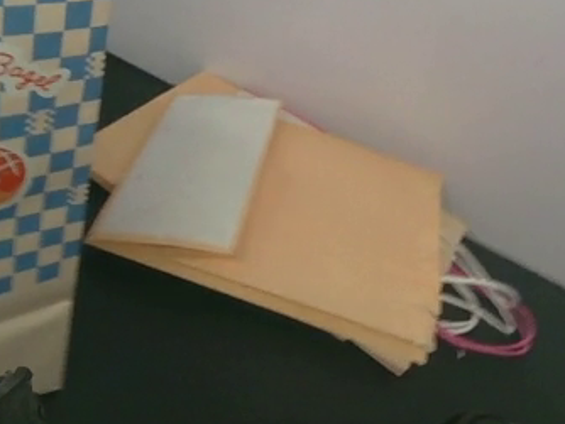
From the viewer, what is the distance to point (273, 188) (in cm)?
55.4

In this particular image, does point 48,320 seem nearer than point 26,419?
No

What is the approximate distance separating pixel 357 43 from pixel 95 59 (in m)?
0.391

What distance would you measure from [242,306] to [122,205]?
11.7 cm

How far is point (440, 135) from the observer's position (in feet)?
2.107

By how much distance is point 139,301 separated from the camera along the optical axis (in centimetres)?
47.9

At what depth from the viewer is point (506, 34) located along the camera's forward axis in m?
0.568

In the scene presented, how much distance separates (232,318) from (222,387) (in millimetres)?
59

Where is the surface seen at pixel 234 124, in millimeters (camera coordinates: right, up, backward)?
(-41, 78, -584)

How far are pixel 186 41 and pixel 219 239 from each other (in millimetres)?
293

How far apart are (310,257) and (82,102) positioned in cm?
26.8

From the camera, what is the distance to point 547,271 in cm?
68.0

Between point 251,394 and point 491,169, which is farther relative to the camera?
point 491,169

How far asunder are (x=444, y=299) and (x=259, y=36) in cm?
31.0

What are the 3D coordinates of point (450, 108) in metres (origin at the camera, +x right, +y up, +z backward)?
(0.162, 0.099, -0.623)

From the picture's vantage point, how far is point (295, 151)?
0.599 metres

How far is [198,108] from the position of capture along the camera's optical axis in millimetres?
605

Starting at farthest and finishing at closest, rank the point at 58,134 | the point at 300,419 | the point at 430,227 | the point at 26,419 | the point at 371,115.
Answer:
the point at 371,115 → the point at 430,227 → the point at 300,419 → the point at 58,134 → the point at 26,419

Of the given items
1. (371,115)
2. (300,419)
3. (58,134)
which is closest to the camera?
(58,134)

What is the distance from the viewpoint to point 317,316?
1.605 feet

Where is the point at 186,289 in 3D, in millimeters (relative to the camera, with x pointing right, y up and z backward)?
(-70, -57, -500)

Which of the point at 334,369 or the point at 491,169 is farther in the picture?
the point at 491,169

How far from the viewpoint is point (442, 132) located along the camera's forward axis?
2.097 ft
